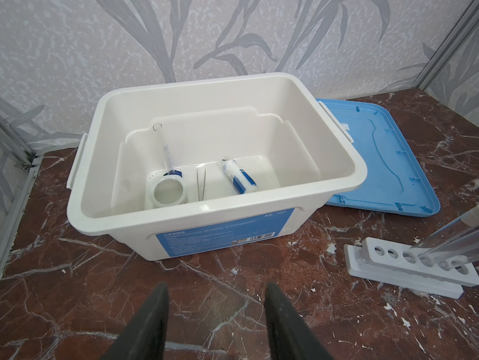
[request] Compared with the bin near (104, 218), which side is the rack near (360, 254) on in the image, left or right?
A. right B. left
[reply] A
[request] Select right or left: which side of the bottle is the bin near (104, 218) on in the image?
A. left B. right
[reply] A
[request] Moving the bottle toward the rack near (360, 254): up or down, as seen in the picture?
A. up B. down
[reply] B
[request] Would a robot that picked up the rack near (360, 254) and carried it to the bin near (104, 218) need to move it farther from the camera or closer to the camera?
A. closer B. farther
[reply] A
